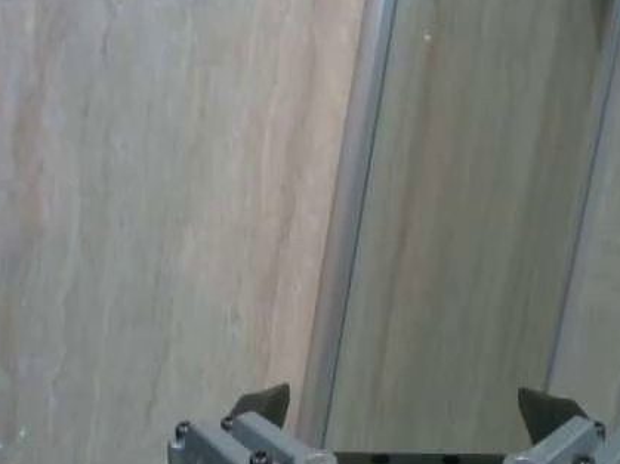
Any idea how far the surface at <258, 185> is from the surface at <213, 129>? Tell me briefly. 9 centimetres
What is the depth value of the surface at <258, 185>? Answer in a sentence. It's about 72 centimetres away.
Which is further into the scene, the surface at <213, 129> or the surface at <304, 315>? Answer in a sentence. The surface at <304, 315> is more distant.
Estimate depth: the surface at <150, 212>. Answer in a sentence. I'd estimate 65 centimetres.
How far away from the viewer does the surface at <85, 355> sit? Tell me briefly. Maybe 64 centimetres.
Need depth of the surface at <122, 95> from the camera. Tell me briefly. Roughly 62 centimetres.
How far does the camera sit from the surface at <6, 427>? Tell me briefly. Somewhere near 61 centimetres.
